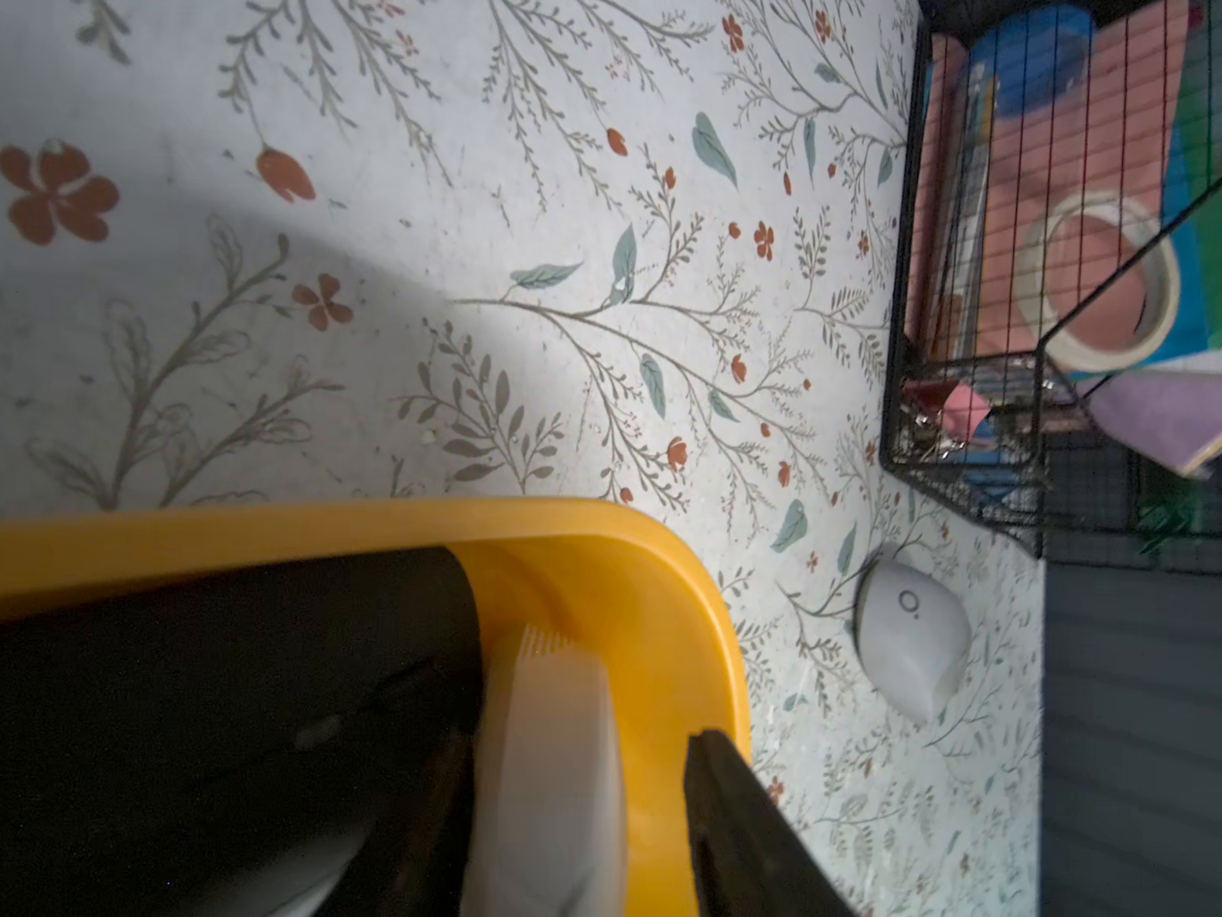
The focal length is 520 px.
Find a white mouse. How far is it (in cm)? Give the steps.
Position in the image: (911, 614)
Endpoints: (857, 598), (961, 680)
Apparent size = sqrt((961 - 857)^2 + (680 - 598)^2) = 132 px
True size ≈ 7.1 cm
Distance = focal length * true size / apparent size = 520 * 7.1 / 132 = 28.0 cm
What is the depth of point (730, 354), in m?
0.219
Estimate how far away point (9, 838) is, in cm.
7.2
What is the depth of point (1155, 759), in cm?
55.1
